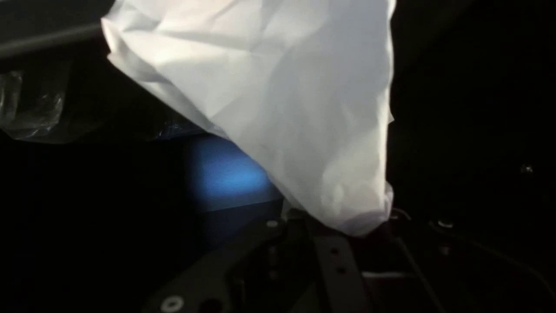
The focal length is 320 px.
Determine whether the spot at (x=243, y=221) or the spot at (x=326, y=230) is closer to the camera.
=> the spot at (x=326, y=230)
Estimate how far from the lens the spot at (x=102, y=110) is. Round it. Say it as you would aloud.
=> fifteen inches
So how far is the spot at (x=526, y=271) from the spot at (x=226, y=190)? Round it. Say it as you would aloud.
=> twenty-three inches
